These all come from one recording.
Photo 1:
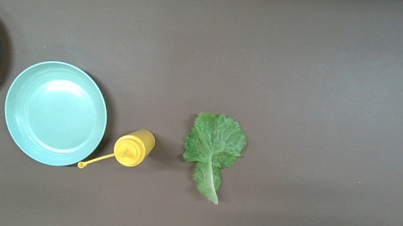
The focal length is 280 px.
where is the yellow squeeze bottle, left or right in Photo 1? Left.
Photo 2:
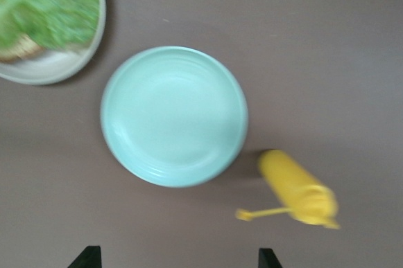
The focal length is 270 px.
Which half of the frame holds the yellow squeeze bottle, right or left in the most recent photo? Right.
